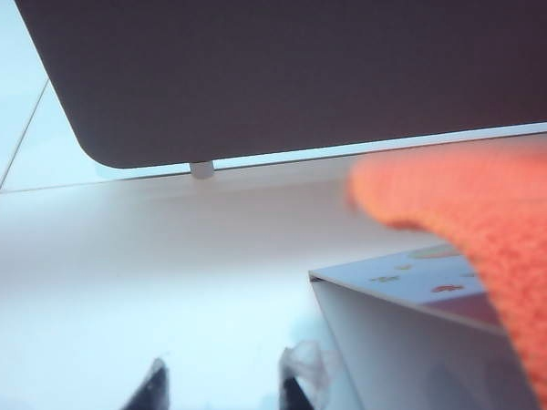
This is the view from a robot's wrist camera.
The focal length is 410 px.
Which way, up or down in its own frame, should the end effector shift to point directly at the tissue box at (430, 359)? down
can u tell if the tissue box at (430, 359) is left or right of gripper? right
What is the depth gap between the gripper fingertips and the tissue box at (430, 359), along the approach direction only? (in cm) 12.2 cm
